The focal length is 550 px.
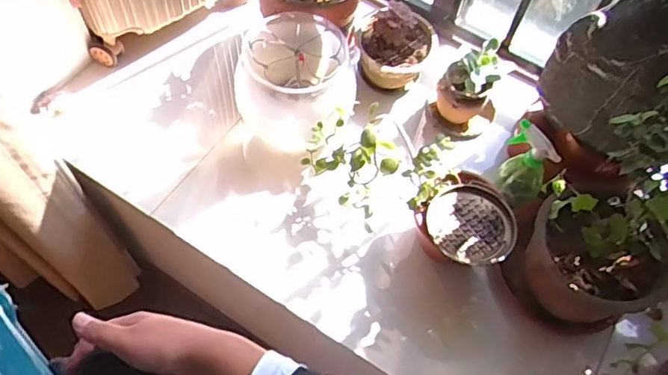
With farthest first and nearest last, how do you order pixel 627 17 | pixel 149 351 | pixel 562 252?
pixel 562 252, pixel 627 17, pixel 149 351

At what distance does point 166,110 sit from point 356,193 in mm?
481

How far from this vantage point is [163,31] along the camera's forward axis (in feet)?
3.994

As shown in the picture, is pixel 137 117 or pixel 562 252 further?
pixel 137 117

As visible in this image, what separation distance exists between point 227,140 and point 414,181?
447 millimetres

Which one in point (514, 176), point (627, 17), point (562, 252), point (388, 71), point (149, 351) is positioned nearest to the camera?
point (149, 351)

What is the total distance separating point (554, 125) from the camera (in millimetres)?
1054

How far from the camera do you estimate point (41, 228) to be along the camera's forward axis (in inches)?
40.73

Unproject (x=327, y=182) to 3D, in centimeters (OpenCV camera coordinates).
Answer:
(-1.2, -0.9, 103.9)

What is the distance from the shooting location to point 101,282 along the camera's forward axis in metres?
1.295

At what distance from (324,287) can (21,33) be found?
0.738 m

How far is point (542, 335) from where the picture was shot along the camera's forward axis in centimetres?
103.3

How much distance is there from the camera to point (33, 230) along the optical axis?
1022 mm

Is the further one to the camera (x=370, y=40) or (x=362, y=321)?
(x=370, y=40)

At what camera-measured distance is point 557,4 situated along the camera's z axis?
4.425 feet

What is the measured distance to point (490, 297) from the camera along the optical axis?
1034mm

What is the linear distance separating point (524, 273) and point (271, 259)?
46.0cm

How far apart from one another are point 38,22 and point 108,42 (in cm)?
13.7

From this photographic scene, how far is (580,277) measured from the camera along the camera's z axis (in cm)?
88.1

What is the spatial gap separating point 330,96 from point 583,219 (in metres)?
0.485

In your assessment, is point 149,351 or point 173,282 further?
point 173,282

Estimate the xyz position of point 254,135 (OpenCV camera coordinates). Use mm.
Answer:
(-164, -107, 1141)

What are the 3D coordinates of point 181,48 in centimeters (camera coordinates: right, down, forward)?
(-34.2, -31.3, 124.8)
